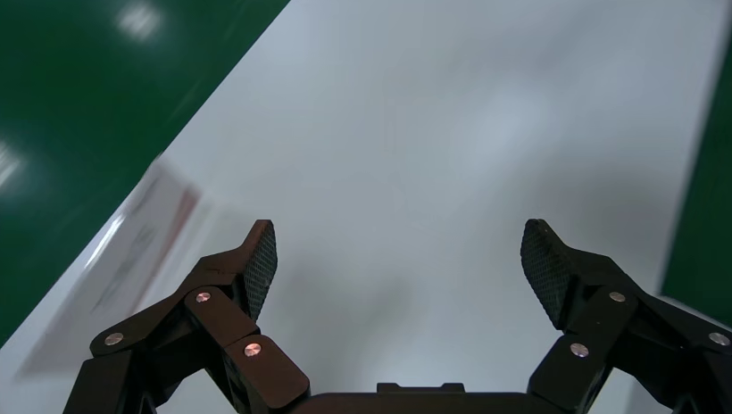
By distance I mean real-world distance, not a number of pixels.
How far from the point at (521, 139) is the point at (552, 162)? around 1.7in
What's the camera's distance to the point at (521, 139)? around 18.1in
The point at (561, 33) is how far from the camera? around 20.0in
